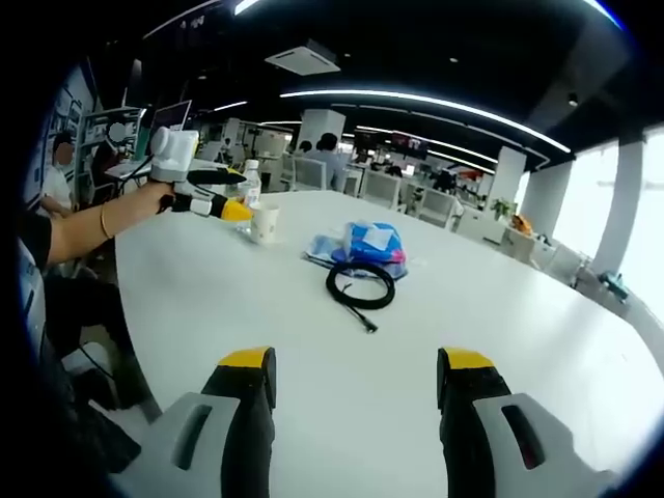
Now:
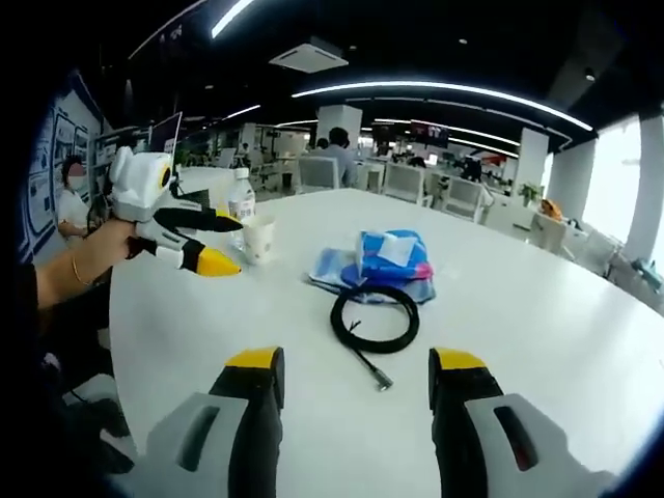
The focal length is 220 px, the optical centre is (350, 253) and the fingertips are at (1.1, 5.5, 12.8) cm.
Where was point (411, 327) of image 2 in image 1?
[389, 293]
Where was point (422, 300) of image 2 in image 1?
[397, 277]
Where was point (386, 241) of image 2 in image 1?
[370, 230]
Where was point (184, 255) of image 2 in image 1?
[212, 205]
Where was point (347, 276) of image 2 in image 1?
[336, 256]
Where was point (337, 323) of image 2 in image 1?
[331, 286]
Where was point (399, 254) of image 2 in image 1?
[380, 241]
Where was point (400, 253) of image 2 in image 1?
[380, 241]
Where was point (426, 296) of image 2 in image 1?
[400, 273]
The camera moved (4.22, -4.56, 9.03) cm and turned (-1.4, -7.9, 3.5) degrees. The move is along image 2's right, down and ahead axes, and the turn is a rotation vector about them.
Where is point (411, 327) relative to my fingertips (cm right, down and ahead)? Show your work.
Match in image 1: (389, 293)
Lens distortion: too large to triangulate
Depth by eye ≈ 28.1 cm
Right of the camera ≈ 8.5 cm
Down from the camera ≈ 10.2 cm
From the fingertips = (right, down, depth) − fingertips = (8.5, 10.2, 28.1) − (1.1, 5.5, 12.8) = (7.4, 4.7, 15.3) cm
Would the fingertips close on that exact spot? no
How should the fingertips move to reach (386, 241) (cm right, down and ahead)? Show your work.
Match in image 1: (370, 230)
Lens distortion: small
With the camera's turn undone = (370, 230) rotated by (1.4, 7.9, -3.5) degrees = (400, 222)
Parallax in y = 222 − 241 = -19 px
Pixels from centre = 222 − 253 = -31 px
Depth = (focal length × move down − pixels from centre × move ahead) / parallax = (220 × (-4.56) − (-31) × 9.03) / (-19) = (-1003.2 − (-279.93)) / (-19) = -723.27 / (-19) = 38.1 cm
Right of the camera = (x − centre x) × depth / focal length = (386 − 350) × 38.1 / 220 = 6.2 cm
Down from the camera = (y − centre y) × depth / focal length = (241 − 253) × 38.1 / 220 = -2.1 cm
From the fingertips = (right, down, depth) − fingertips = (6.2, -2.1, 38.1) − (1.1, 5.5, 12.8) = (5.1, -7.6, 25.3) cm
Would the fingertips close on that exact spot? no
